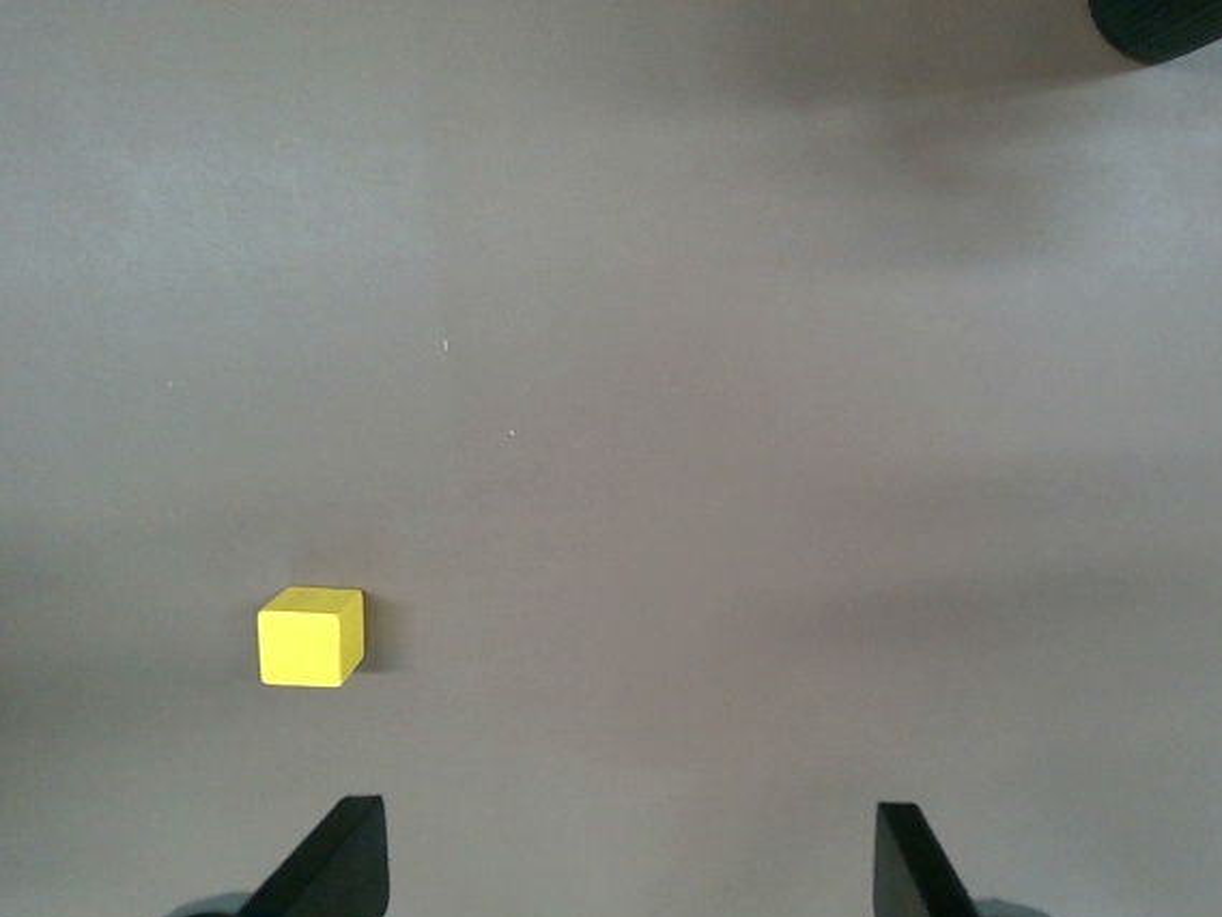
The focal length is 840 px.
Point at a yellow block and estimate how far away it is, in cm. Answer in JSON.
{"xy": [310, 638], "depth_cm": 50.8}
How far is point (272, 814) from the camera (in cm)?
59.1
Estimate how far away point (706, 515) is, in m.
0.559
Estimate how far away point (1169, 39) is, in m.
0.470
